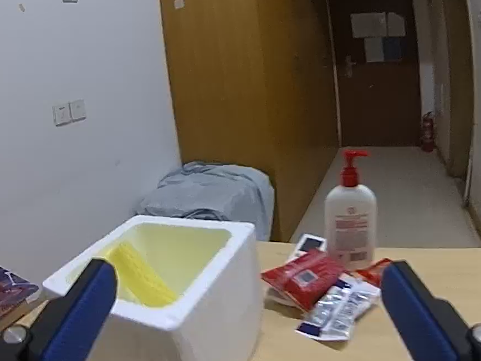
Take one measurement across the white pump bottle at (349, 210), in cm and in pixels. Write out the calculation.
Actual size ≈ 8.4 cm
Edge pixels: (324, 210), (377, 211)
Size in pixels = √((377 - 324)² + (211 - 210)²) = 53 px
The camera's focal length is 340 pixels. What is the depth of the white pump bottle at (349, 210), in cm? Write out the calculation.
Distance from the camera = focal length × actual size / size in pixels = 340 × 8.4 / 53 = 53.9 cm
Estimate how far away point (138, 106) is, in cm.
169.7
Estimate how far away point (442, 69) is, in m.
2.893
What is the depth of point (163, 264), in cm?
43.1
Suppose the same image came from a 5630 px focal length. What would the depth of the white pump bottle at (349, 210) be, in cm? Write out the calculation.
Distance from the camera = focal length × actual size / size in pixels = 5630 × 8.4 / 53 = 892.3 cm
